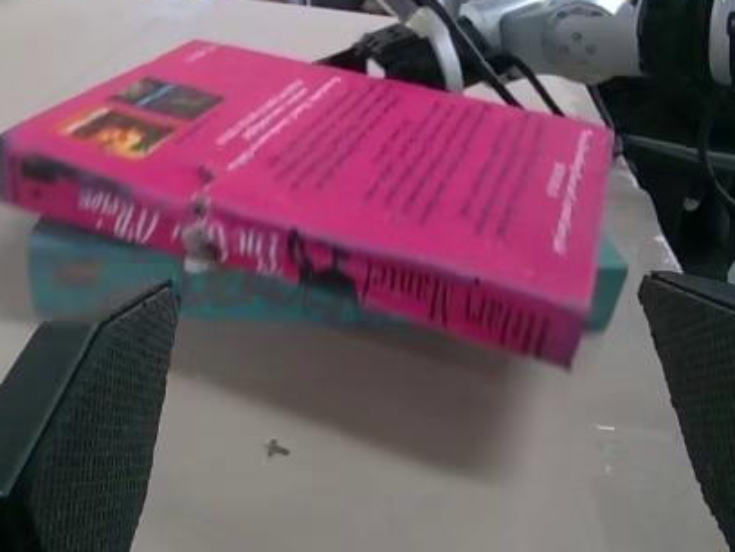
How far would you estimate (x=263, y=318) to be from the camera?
0.282 m

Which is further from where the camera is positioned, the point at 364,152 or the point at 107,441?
the point at 364,152

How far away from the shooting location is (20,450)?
0.201 feet

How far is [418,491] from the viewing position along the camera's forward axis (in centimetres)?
23.4

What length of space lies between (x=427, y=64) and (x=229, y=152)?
0.163m

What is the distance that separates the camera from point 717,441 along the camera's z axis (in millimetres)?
84

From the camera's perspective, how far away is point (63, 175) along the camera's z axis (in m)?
0.263

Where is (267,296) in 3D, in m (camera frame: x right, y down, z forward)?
(-0.039, 0.008, 0.276)

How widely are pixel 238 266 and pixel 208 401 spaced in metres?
0.048

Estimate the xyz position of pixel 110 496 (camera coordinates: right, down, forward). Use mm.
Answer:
(-27, 23, 76)

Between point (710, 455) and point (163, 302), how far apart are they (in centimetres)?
7.1

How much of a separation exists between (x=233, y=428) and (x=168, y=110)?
15.0cm

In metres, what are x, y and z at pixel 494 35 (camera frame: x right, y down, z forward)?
(0.080, -0.152, 0.442)

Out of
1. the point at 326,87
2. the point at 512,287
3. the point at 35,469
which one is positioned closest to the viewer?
the point at 35,469

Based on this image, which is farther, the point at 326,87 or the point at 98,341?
the point at 326,87

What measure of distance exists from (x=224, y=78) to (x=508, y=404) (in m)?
0.209

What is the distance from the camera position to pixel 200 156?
0.278 metres

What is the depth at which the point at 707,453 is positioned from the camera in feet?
0.283

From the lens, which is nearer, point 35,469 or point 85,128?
point 35,469

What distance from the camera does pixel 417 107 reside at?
13.54 inches

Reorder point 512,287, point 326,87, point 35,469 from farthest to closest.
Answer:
1. point 326,87
2. point 512,287
3. point 35,469

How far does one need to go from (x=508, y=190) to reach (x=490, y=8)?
0.703 feet

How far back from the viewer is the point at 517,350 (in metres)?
0.239
